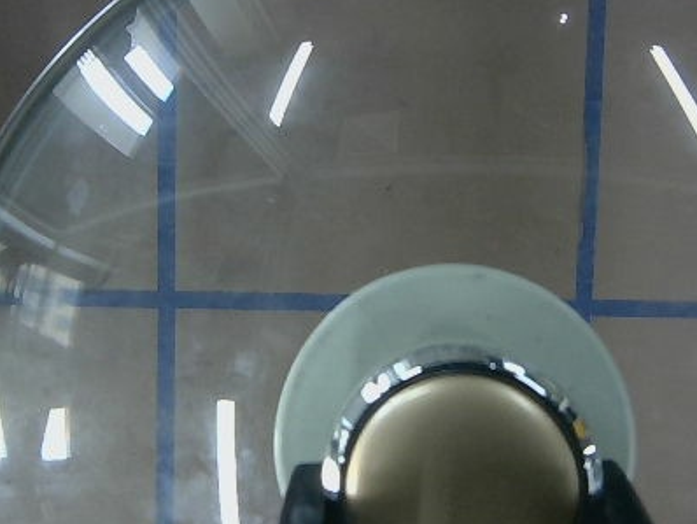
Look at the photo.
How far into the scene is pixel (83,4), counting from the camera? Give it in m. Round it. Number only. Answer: 0.44
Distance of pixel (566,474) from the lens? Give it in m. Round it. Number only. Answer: 0.14
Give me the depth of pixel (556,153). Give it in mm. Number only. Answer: 433
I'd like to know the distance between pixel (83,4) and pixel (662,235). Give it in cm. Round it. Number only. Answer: 34
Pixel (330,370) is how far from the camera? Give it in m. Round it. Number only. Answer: 0.17
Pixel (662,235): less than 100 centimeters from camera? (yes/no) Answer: yes
